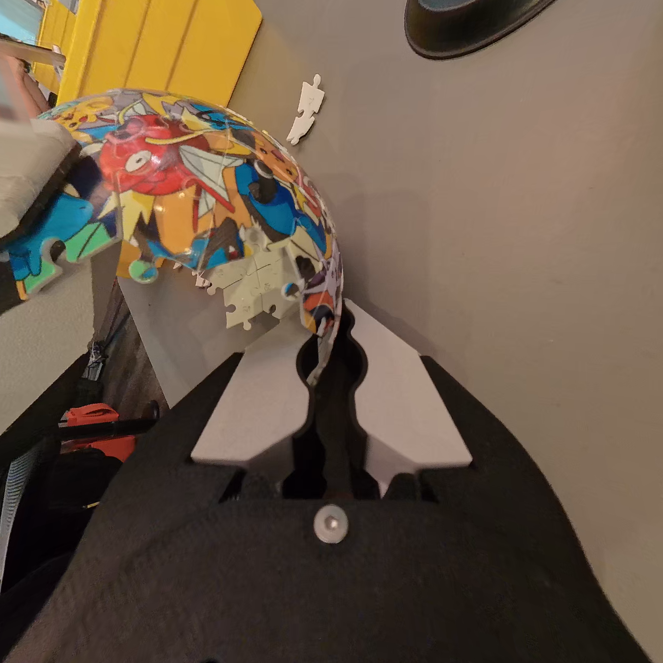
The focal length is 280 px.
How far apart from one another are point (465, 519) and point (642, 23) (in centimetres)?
16.1

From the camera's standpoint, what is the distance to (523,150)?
0.110 meters

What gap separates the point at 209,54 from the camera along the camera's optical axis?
0.246 metres

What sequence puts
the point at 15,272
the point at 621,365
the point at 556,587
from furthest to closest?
the point at 621,365, the point at 15,272, the point at 556,587

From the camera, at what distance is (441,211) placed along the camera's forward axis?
0.419 feet

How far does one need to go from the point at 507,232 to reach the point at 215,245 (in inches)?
4.17

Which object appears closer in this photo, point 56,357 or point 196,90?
point 56,357

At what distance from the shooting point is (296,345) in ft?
0.323

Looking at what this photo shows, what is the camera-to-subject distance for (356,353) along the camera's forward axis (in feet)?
0.331

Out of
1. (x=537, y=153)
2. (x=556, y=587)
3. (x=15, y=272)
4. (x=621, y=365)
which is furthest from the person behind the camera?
(x=537, y=153)

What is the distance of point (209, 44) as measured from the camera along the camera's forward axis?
0.242 metres

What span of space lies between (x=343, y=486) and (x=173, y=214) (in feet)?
0.442

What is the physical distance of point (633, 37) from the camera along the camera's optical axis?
93mm

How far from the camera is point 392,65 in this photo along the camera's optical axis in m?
0.155

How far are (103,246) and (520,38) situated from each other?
0.565 ft

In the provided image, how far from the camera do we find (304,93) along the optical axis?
0.197 m

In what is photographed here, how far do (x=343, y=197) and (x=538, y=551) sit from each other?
0.167 metres

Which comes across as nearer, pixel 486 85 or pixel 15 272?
pixel 15 272

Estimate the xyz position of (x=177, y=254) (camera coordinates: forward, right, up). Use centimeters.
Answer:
(6.8, -3.7, 1.9)

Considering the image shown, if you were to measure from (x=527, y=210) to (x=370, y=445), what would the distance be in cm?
10.4

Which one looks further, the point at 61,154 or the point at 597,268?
the point at 597,268

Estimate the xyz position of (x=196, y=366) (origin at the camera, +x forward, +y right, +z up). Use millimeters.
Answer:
(249, -118, -30)

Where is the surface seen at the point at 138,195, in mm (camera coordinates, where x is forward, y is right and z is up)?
(65, -44, 31)
